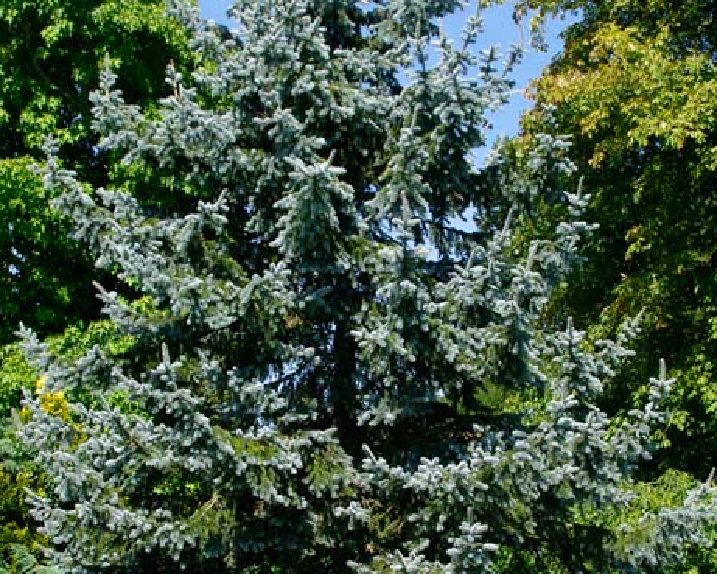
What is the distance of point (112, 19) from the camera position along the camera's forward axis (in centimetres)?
2366

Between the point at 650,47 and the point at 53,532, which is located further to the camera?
the point at 650,47

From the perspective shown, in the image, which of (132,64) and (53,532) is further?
(132,64)

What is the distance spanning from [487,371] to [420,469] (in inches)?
52.1

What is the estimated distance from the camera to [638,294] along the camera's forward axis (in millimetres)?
20839

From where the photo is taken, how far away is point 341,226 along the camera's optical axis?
41.3ft

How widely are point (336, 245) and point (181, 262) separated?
4.81 ft

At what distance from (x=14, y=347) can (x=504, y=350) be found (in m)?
13.1

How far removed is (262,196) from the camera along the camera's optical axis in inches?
504

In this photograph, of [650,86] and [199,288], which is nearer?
[199,288]

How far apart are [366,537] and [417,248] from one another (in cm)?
265

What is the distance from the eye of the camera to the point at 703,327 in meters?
21.5

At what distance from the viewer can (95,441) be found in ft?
38.2

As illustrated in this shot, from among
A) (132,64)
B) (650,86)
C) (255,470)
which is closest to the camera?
(255,470)

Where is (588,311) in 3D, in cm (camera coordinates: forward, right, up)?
(2323, 391, -43)

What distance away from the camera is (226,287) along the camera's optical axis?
1184cm

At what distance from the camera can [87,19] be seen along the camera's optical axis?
78.8ft

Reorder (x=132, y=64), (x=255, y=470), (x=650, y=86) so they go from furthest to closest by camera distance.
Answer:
(x=132, y=64), (x=650, y=86), (x=255, y=470)

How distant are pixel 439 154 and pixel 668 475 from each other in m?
10.1

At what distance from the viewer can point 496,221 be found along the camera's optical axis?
1332 centimetres

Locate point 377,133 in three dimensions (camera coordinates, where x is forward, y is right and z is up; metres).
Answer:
(12.76, 0.17, 1.43)

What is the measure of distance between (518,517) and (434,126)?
3.53 meters

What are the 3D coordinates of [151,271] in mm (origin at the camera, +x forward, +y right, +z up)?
(11785, -1791, 134)
